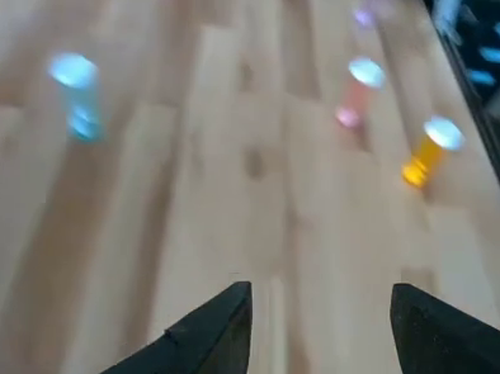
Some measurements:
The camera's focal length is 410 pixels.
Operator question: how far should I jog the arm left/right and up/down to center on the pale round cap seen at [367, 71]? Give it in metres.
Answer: Right by 0.057 m, then up by 0.065 m.
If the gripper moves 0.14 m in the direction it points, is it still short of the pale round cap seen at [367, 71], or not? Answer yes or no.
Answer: Yes.
